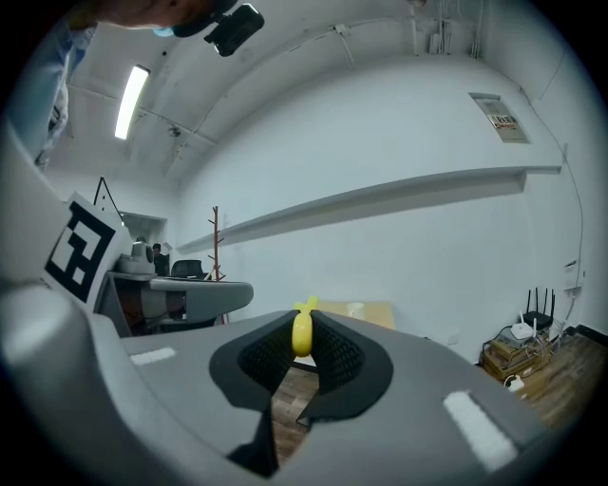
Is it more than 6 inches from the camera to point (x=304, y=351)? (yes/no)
no
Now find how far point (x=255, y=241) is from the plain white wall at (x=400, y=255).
127.6 centimeters or so.
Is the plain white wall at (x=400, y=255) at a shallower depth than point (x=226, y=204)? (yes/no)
yes
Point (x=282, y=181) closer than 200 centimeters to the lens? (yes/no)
yes
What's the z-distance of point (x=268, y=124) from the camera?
I'd say 131.7 centimeters.
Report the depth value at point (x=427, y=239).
76.2 centimeters or so.
